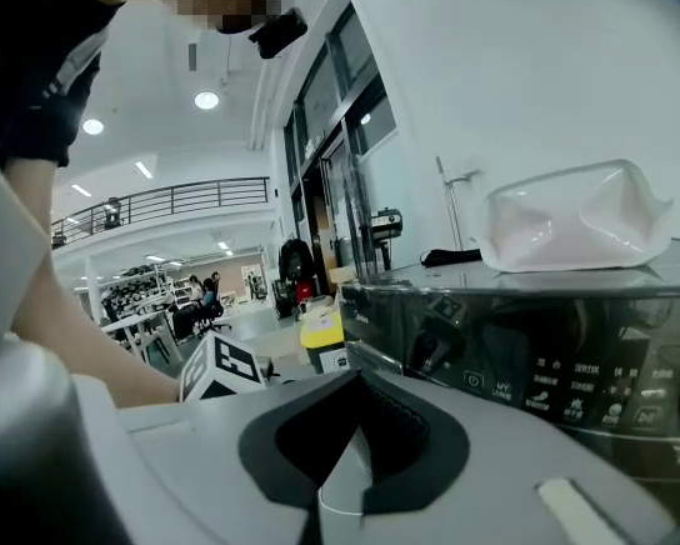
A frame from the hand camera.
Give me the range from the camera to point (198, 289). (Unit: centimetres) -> 356.7 centimetres
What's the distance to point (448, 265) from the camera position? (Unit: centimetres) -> 32.1 centimetres
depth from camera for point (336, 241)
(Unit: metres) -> 2.607 metres
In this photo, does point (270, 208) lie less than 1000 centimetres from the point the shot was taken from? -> yes
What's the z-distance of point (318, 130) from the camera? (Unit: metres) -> 2.851 metres
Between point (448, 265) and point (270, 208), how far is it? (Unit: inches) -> 213.5 inches
